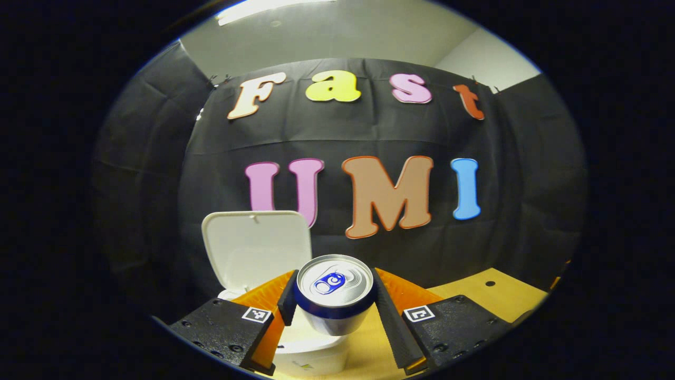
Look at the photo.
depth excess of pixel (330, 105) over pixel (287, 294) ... 466 millimeters.
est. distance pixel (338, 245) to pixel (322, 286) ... 445 millimeters.
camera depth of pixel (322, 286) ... 106 millimeters.
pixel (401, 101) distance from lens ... 530 millimeters.
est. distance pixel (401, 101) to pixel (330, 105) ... 280 millimeters.
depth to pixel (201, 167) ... 564 millimeters.
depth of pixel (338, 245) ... 533 millimeters.
